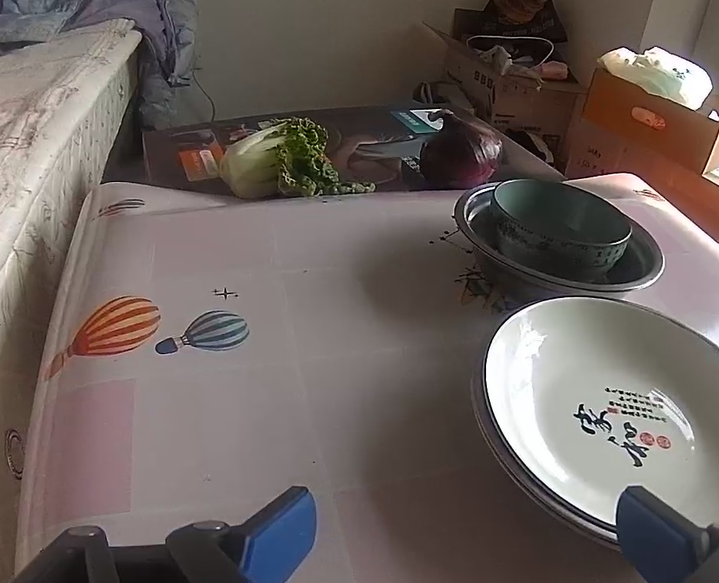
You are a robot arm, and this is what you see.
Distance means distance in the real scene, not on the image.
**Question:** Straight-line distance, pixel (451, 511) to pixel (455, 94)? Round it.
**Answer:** Straight line: 171 cm.

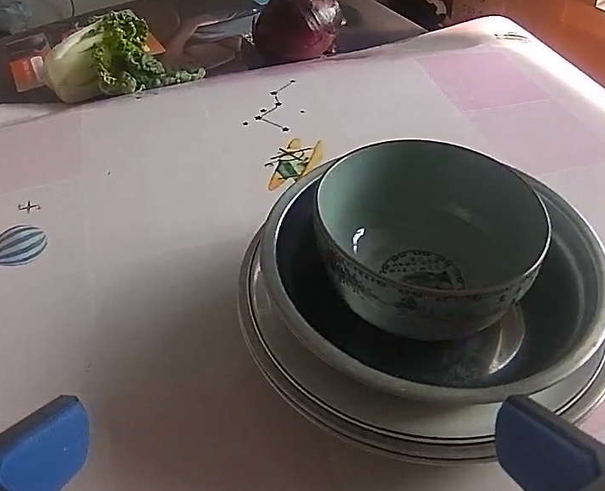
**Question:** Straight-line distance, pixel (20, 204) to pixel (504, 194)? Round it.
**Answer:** Straight line: 33 cm.

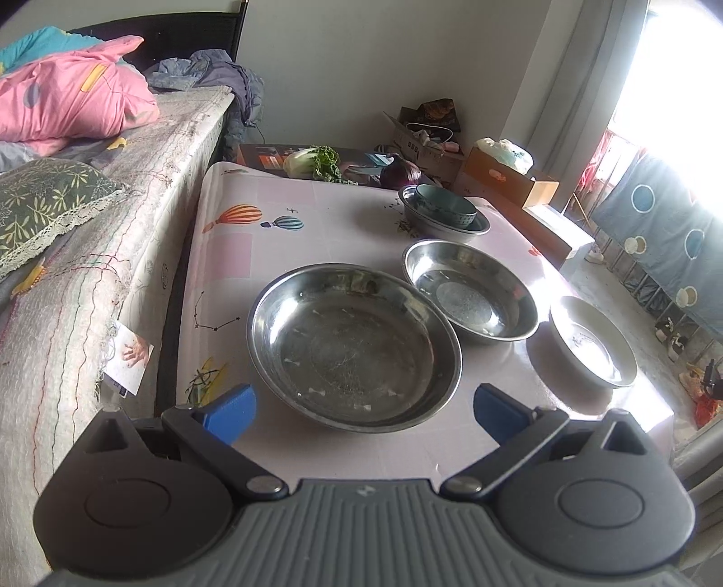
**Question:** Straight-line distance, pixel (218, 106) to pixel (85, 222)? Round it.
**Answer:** Straight line: 85 cm.

